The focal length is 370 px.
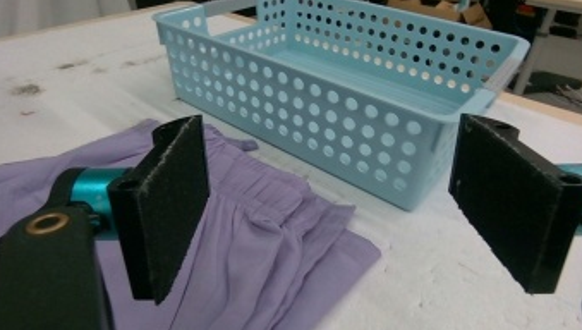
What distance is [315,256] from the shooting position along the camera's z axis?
0.218 meters

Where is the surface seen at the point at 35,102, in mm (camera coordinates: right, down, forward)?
(-255, -63, 376)

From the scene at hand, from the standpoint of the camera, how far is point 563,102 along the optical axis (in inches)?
75.37

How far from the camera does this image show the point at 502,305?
207 millimetres

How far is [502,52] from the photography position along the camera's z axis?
348mm

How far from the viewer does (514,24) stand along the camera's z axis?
2.364 metres

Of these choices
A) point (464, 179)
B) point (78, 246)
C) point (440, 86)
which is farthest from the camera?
point (440, 86)

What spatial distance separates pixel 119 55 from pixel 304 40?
9.40 inches

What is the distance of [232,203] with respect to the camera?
0.811 feet

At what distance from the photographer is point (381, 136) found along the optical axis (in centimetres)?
24.8

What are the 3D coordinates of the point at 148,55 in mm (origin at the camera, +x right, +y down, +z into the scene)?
(-184, -141, 484)

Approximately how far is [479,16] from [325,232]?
2.607 metres

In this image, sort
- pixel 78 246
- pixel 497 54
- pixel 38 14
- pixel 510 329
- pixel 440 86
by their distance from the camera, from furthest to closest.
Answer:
pixel 38 14 → pixel 440 86 → pixel 497 54 → pixel 510 329 → pixel 78 246

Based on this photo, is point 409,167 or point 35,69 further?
point 35,69

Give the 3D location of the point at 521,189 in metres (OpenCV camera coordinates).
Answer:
(0.048, 0.005, 0.077)

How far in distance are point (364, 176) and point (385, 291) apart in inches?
3.54

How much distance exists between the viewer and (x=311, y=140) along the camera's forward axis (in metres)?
0.297

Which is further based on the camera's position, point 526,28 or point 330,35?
point 526,28

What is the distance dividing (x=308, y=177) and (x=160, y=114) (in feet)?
0.551

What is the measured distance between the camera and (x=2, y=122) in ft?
1.124

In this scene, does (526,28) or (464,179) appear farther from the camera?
(526,28)

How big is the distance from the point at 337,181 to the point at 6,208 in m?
0.232

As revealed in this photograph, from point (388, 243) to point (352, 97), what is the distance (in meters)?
0.099
